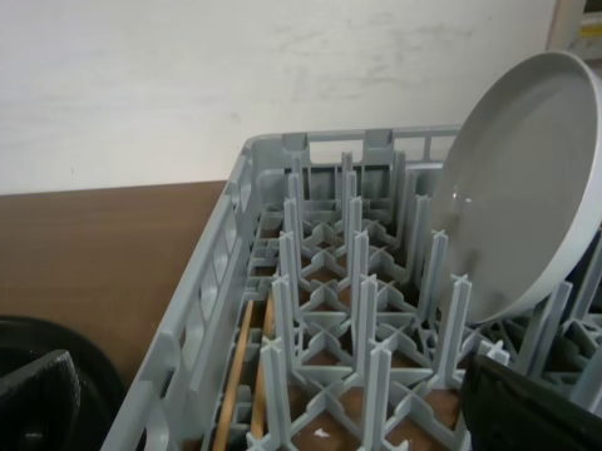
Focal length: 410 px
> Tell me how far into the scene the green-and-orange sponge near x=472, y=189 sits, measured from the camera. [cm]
Not in frame.
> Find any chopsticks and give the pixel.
x=232, y=388
